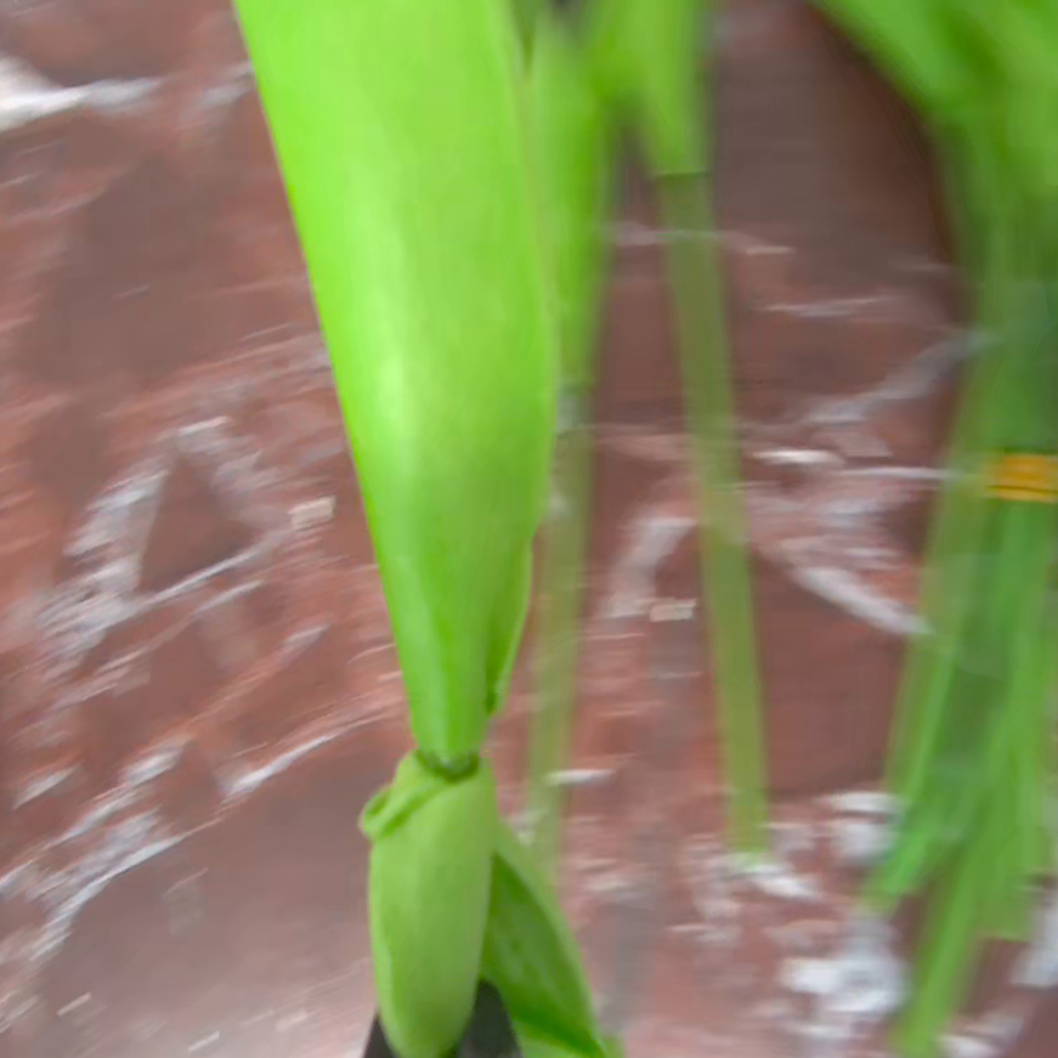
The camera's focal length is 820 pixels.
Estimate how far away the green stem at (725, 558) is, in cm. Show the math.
Physical span ≈ 16.8 cm
Endpoints: (684, 175), (757, 854)
Span in pixels = √((757 - 684)² + (854 - 175)²) = 683 px
Distance from the camera = focal length · physical span / span in pixels = 820 · 16.8 / 683 = 20.2 cm
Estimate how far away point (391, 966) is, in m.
0.079
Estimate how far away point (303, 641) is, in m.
0.233
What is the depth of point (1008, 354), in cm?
19.2
